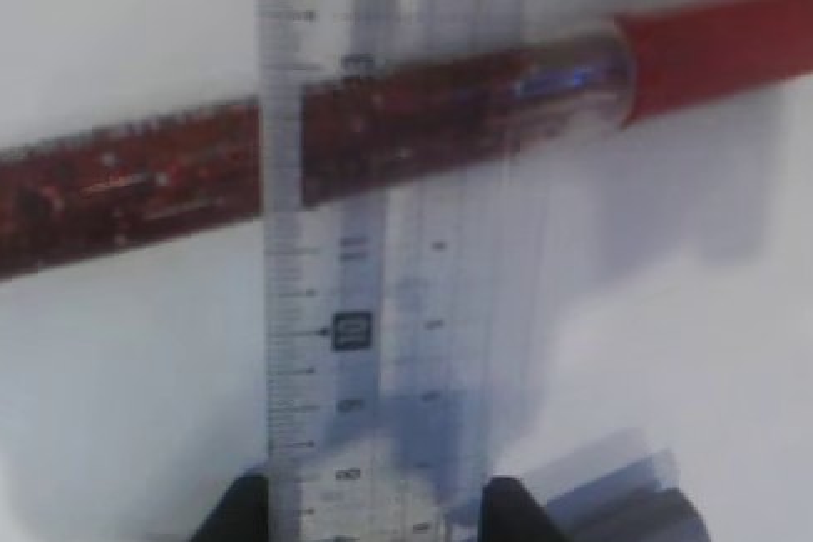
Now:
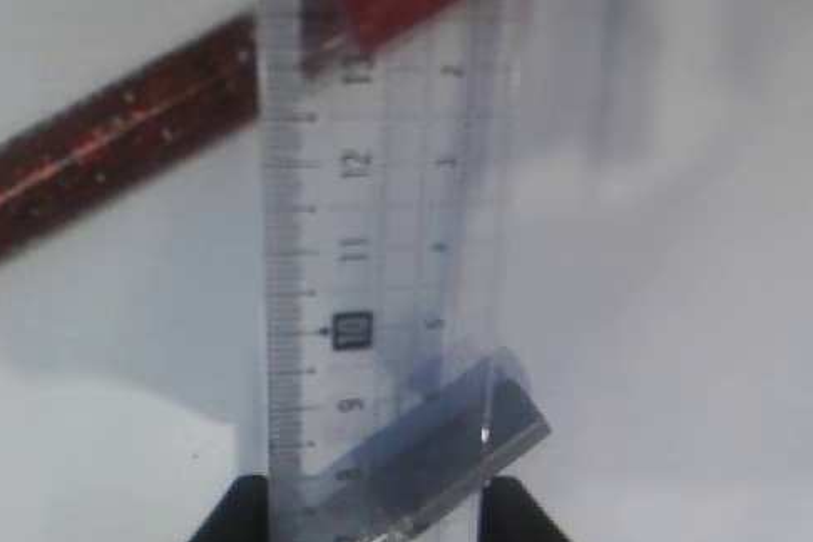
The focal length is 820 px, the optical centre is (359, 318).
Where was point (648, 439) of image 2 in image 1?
out of view
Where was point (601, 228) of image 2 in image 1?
[762, 372]
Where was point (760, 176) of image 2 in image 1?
out of view
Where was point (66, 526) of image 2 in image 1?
out of view
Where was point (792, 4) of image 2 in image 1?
out of view
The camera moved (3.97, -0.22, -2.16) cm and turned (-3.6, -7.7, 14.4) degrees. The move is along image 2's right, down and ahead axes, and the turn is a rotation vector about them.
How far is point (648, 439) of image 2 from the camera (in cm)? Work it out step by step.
Same point in image 1: out of view, so can't triangulate
Estimated depth ~ 16.5 cm
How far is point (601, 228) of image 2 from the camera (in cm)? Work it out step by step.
Same point in image 1: (762, 372)
Lens distortion: small
Without the rotation = (762, 372) rotated by (3.6, 7.7, -14.4) degrees = (903, 198)
Disparity in x = 903 - 601 = 302 px
Pixels from centre = 903 - 359 = 544 px
Depth = (focal length * move right - pixels from centre * move ahead) / disparity = (820 * 3.97 - 544 * (-2.16)) / 302 = (3255.4 - (-1175.04)) / 302 = 4430.44 / 302 = 14.7 cm
